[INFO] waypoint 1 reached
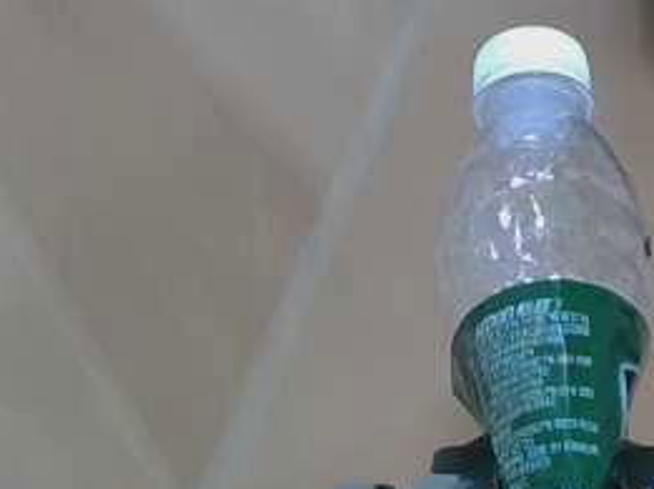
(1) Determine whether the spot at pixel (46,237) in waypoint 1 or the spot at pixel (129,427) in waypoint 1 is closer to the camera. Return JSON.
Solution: {"answer": "spot at pixel (129,427) in waypoint 1"}
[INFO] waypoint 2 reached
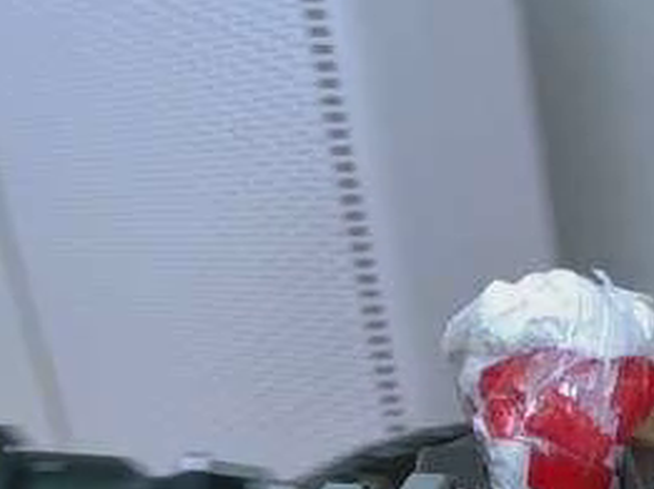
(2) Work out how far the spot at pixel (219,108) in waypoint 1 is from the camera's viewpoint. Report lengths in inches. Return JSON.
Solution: {"answer_in": 20.5}
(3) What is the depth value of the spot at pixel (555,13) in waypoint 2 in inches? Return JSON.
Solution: {"answer_in": 48.3}
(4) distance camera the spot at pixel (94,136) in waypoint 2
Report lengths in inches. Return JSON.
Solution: {"answer_in": 40.9}
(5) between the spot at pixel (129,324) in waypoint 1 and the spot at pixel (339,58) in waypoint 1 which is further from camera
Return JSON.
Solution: {"answer": "spot at pixel (339,58) in waypoint 1"}
